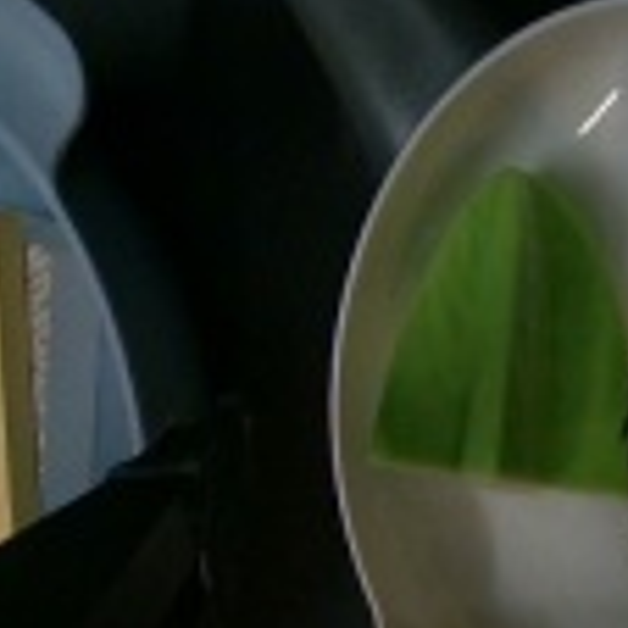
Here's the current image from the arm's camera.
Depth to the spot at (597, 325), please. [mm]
160 mm or so.

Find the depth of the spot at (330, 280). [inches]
About 7.8 in.

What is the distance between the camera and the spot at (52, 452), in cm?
I'd say 20.9 cm.

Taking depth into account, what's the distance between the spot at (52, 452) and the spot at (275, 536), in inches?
~2.1 in

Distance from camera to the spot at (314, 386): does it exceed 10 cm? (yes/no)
yes

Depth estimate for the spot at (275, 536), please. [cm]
The spot at (275, 536) sits about 21.1 cm away.

